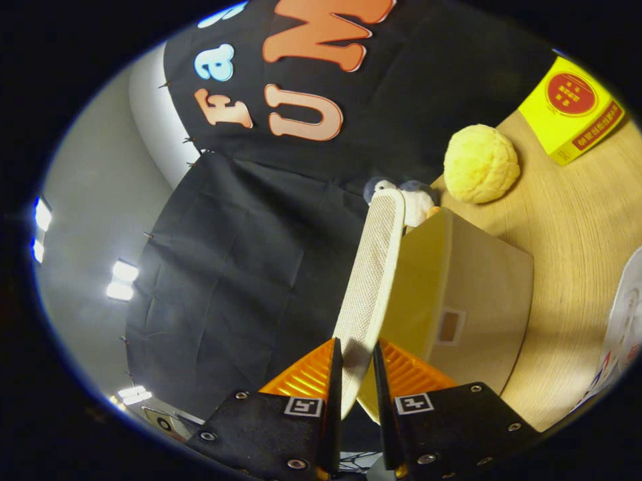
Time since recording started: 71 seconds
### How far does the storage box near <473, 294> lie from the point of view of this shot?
Somewhere near 0.150 metres.

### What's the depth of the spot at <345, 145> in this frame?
Estimated at 0.753 metres.

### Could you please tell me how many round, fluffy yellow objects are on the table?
There is one round, fluffy yellow object on the table.

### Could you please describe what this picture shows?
A gripper with orange and black fingers is at the edge of a cream-coloured bin on a wooden table, with a round yellow object, a yellow box and a black cloth backdrop with large letters nearby.

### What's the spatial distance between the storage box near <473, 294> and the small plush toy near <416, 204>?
Looks like 0.407 metres.

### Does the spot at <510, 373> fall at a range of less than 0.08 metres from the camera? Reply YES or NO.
NO

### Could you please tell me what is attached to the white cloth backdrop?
The cloth backdrop is actually black, and it has large letters attached to it.

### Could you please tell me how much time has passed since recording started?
71 seconds have passed since recording started.

